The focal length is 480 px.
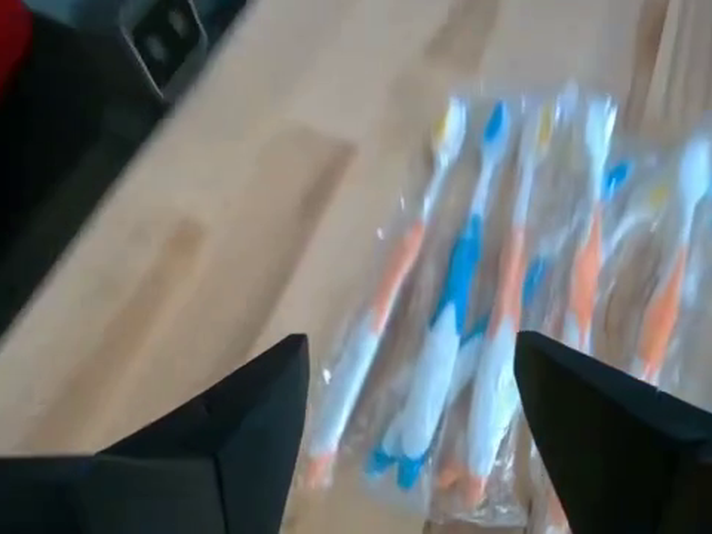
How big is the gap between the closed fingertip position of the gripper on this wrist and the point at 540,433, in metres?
0.030

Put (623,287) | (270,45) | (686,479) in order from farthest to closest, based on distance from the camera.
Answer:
(270,45) → (623,287) → (686,479)

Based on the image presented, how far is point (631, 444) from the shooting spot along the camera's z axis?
0.065 meters

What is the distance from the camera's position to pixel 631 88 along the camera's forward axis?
0.255 meters

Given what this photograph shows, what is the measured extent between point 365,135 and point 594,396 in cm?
18.7

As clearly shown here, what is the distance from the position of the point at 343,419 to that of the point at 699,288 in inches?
6.60

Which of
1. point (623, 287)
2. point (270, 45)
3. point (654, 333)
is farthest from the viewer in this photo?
point (270, 45)

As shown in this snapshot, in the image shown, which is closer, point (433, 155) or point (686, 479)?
point (686, 479)

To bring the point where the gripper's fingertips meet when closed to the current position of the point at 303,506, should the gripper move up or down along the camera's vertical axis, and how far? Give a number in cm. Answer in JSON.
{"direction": "down", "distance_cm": 6.7}

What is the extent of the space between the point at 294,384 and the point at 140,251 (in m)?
0.149

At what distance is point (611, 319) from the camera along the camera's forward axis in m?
0.202

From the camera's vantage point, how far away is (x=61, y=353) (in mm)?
192

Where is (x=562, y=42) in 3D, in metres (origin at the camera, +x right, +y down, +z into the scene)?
(0.117, -0.127, 0.267)

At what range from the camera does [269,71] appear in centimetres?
25.2

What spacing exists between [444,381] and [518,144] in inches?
5.07

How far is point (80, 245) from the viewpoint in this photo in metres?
0.211

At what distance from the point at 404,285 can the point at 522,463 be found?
8.2 cm

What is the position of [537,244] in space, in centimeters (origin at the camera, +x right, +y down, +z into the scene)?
(8.0, -1.0, 20.9)

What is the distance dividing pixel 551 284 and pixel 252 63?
186 millimetres

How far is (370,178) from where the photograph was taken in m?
0.228

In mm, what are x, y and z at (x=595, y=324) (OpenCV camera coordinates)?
(101, 24, 198)

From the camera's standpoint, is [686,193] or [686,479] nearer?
[686,479]

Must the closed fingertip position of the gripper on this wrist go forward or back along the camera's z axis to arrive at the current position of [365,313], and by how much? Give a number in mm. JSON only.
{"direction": "forward", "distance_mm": 88}

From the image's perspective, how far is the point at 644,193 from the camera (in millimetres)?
212

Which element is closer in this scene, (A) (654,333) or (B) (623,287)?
(A) (654,333)

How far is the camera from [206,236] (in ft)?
0.701

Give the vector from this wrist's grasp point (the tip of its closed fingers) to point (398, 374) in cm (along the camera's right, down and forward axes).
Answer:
(0.2, 2.4, 7.9)
